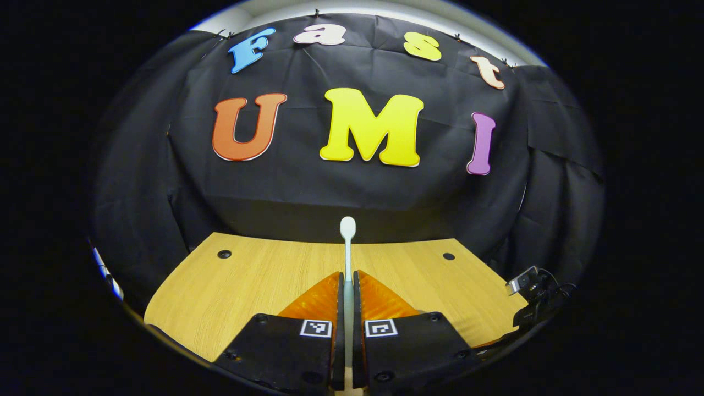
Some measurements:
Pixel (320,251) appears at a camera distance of 55.7cm.
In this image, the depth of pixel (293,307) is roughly 8.6cm.
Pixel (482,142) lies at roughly 51.1cm from the camera.
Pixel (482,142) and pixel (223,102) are 100.5cm apart.
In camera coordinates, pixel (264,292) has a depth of 33.8cm.
